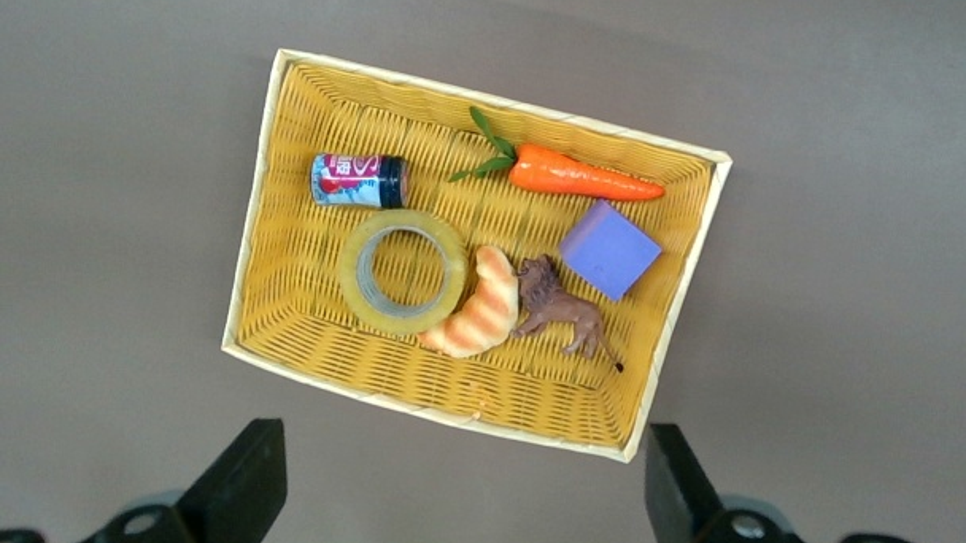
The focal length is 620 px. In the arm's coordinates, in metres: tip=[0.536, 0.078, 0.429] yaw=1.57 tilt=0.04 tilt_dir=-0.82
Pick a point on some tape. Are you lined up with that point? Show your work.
Tape: at (359, 278)
Where the gripper would land: (509, 212)
Error right in the image ≈ -0.134 m
Error up in the image ≈ -0.052 m
Image right, in the arm's axes = (cos(yaw), sin(yaw)) = (cos(1.57), sin(1.57)) = (0.001, 1.000)
Image up, in the arm's axes = (-sin(yaw), cos(yaw)) = (-1.000, 0.001)
Move = error right × image right + error up × image up = -0.134 × (0.001, 1.000) + (-0.052) × (-1.000, 0.001) = (0.052, -0.134) m
Target = tip + move = (0.536, 0.078) + (0.052, -0.134) = (0.588, -0.056) m
Distance to move = √(0.052² + (-0.134)²) = 0.144 m
Lined up (within 0.02 m)? 0.144 ≥ 0.02, so no
